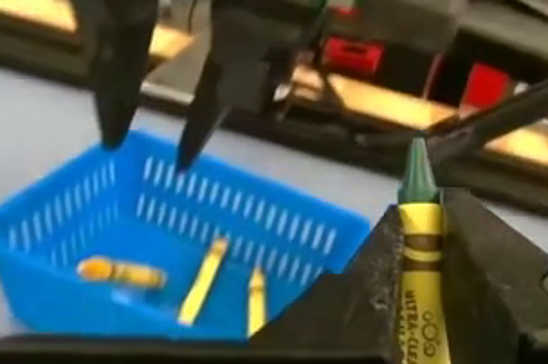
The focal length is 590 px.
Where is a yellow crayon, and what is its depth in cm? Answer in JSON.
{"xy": [146, 273], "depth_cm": 29.8}
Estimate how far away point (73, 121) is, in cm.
41.2
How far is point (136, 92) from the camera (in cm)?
22.2
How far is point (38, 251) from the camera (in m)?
0.272
